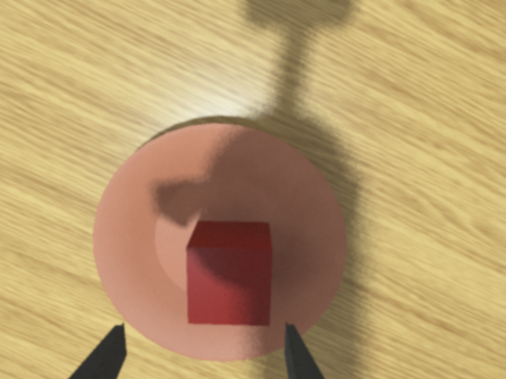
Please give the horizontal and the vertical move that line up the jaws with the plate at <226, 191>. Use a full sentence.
Getting the TCP in line with the plate takes 0.5 centimeters right and 2.9 centimeters up.

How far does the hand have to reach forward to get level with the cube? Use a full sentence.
The approach depth from the fingertips to the cube is about 6.7 centimeters.

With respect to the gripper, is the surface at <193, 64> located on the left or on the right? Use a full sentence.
To reach the surface at <193, 64>, the hand has to go left.

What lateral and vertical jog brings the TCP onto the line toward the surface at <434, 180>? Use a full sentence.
For a straight-on approach to the surface at <434, 180>, shift the end effector 13.9 centimeters right and 3.6 centimeters up.

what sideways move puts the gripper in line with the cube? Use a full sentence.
The off-center distance of the cube from the gripper centerline is 0.8 centimeters right.

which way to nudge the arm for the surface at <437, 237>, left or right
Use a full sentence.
Horizontally, the surface at <437, 237> is offset from the gripper to the right.

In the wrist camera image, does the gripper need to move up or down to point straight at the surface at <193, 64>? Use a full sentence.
To line up on the surface at <193, 64>, the camera view shows the gripper should go up.

